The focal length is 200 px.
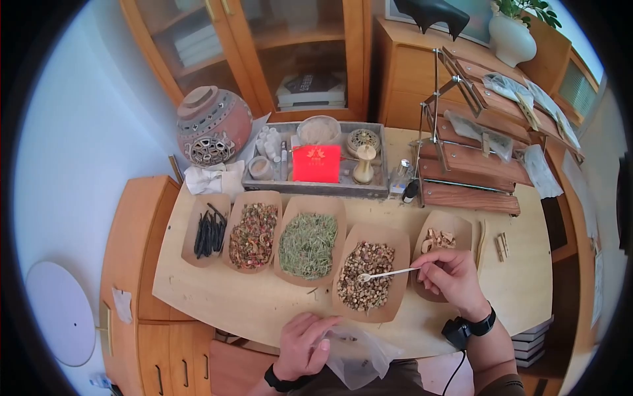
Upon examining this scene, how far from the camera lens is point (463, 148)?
262mm

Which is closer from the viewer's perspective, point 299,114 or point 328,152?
point 328,152

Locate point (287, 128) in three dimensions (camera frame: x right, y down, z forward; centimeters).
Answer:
(-9.3, -19.5, 49.6)

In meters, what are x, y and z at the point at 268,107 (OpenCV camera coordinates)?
(-0.206, -0.357, 0.673)

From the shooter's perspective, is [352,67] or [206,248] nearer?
[206,248]

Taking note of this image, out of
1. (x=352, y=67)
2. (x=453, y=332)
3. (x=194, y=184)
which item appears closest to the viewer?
(x=453, y=332)

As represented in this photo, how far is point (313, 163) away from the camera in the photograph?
0.41 m

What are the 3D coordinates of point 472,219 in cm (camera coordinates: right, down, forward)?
(32.5, 3.4, 35.9)

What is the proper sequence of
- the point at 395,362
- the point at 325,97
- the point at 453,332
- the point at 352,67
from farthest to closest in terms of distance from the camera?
the point at 325,97 > the point at 352,67 > the point at 395,362 > the point at 453,332

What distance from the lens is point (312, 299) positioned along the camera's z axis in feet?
1.12

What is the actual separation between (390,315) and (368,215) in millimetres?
196

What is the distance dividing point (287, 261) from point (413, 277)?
0.22 metres

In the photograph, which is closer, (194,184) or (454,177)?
(454,177)

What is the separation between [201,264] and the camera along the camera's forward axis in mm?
376

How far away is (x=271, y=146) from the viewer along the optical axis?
44.1cm

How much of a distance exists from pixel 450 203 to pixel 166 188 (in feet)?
3.02

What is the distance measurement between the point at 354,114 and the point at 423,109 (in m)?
0.38

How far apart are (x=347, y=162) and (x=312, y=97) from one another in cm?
38.9

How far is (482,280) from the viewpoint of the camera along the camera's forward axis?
298 millimetres

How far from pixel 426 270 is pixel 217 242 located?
1.337ft

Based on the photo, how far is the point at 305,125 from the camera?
452 mm

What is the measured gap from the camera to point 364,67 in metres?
0.50

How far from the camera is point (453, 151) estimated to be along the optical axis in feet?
0.86
